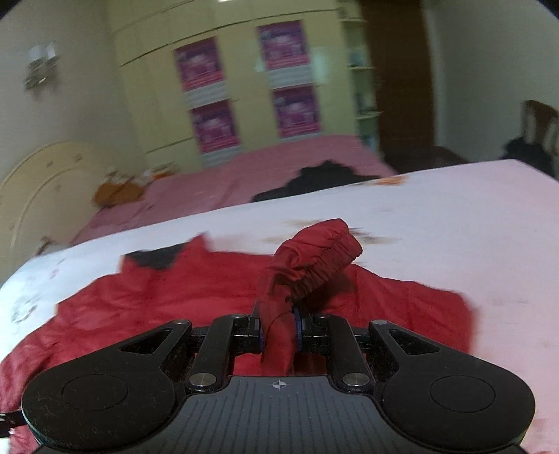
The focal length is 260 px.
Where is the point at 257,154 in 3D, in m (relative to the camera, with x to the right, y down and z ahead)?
(-0.161, -0.605, 1.747)

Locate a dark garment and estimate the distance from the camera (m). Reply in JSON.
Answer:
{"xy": [321, 178], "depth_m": 1.019}

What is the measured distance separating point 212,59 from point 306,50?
31.62 inches

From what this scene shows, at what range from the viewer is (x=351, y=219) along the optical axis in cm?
44.0

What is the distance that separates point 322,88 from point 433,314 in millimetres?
2274

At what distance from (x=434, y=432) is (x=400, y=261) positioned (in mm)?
328

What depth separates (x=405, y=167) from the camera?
7.904 feet

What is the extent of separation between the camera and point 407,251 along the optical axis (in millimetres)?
346

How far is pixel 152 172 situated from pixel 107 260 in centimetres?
202.0

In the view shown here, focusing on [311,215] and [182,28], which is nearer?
[311,215]

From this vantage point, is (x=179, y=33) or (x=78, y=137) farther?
(x=179, y=33)

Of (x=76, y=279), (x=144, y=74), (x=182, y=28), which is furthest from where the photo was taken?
(x=144, y=74)

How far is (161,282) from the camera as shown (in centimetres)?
37.2

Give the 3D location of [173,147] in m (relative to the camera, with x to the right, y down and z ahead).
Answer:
(-1.018, -0.893, 2.226)

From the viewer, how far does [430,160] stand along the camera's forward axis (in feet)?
8.170

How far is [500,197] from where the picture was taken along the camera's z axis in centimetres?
39.4

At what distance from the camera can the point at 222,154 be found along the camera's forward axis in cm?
230.0

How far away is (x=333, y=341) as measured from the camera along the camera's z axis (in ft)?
0.261
